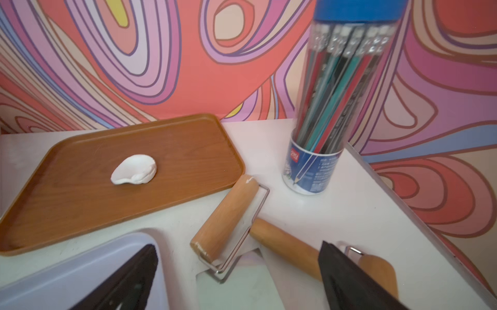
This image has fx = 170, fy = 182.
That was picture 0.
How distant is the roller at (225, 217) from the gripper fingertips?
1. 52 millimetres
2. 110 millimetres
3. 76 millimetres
2
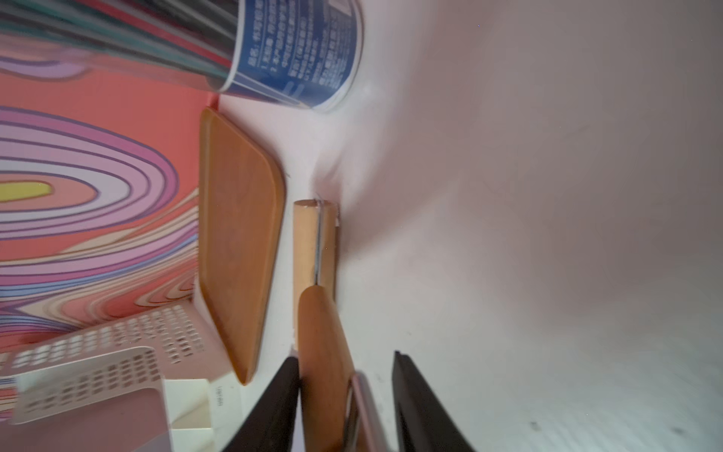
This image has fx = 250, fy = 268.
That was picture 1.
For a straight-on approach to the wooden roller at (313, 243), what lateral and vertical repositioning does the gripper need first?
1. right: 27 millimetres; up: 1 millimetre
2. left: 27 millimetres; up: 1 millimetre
2
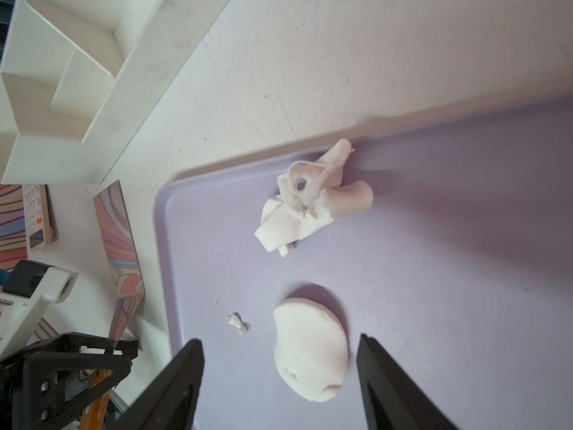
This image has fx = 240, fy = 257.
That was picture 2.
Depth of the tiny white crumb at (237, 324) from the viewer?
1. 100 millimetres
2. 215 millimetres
2
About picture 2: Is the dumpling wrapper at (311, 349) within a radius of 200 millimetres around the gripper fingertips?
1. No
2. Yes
2
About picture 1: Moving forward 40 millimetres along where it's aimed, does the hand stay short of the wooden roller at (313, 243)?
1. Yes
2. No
1
